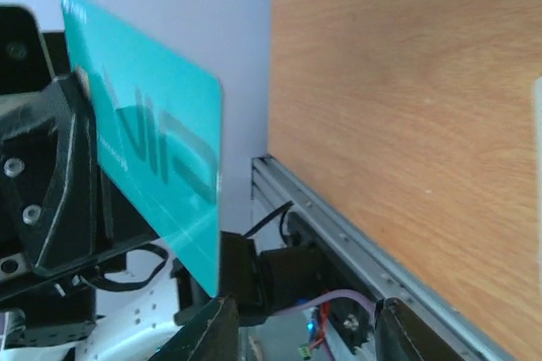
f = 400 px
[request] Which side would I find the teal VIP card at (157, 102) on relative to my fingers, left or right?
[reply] left
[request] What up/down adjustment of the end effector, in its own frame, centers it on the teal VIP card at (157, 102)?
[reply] up 5.0 centimetres
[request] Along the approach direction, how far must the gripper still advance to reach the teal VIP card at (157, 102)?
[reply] approx. 1.0 centimetres
